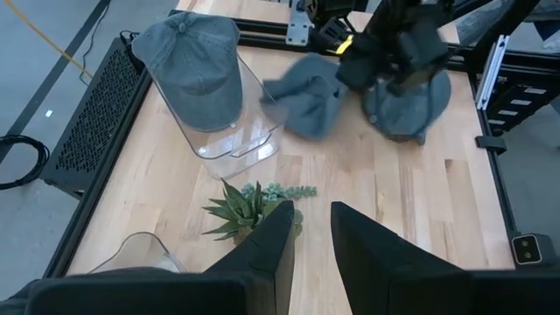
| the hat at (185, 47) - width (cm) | 15.4 |
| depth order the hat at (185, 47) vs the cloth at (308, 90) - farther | cloth |
